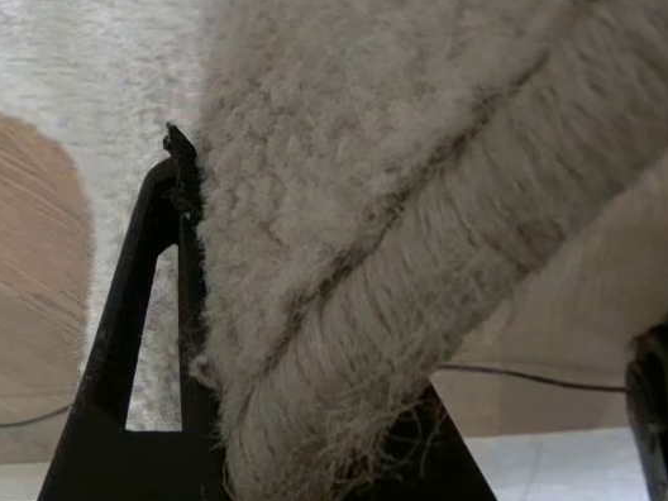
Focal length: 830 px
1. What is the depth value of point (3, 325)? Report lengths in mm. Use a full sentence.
The camera is separated from point (3, 325) by 698 millimeters.
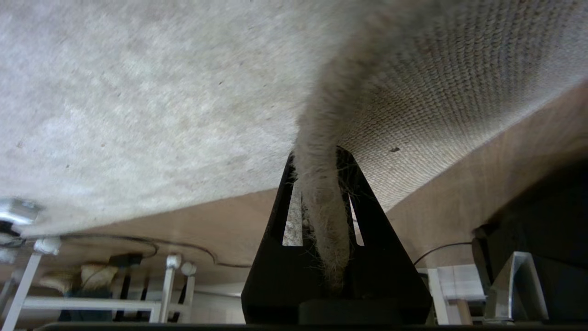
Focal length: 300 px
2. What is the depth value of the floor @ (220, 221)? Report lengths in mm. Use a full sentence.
The camera is separated from the floor @ (220, 221) by 684 millimeters.
